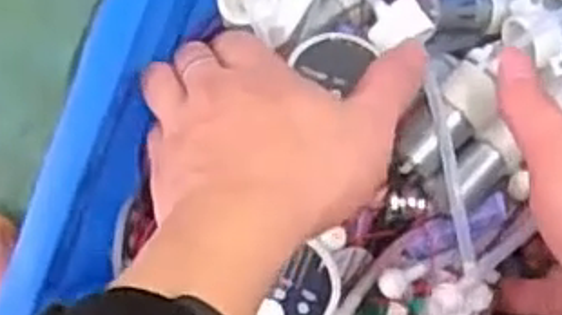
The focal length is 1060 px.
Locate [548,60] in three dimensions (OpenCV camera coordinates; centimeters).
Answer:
(12.3, -4.5, 48.9)

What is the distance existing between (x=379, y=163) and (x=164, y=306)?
4.74 inches

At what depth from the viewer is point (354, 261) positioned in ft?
1.566

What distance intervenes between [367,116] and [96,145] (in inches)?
4.95

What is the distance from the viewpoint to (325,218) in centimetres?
37.6

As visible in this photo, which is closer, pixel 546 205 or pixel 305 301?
pixel 546 205

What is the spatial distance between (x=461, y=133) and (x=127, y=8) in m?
0.157

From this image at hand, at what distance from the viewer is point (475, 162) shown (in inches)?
18.64

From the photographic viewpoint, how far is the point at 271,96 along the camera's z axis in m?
0.415

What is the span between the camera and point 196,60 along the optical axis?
0.463 m

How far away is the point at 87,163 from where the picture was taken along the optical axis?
1.505 feet

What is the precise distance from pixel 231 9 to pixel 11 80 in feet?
0.906

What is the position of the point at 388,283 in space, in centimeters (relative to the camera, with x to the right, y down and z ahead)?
(4.8, 5.6, 47.6)

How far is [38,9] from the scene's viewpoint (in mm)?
710

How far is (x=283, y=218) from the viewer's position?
35.7 centimetres

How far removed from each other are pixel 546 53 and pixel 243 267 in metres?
0.216

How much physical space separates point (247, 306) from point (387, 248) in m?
0.160

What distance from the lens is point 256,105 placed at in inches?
16.04

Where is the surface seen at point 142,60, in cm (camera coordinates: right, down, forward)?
(-6.2, -4.3, 47.0)

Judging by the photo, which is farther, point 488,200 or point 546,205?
point 488,200

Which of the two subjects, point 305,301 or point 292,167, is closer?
point 292,167
